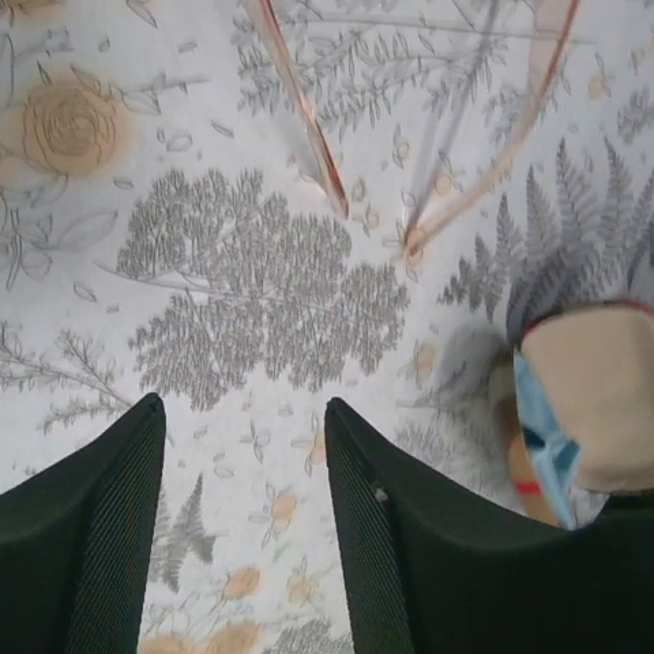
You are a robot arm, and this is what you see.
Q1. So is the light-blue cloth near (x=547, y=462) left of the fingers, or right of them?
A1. It's right for the light-blue cloth near (x=547, y=462).

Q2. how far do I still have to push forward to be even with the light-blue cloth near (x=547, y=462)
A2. Looks like 4.2 cm.

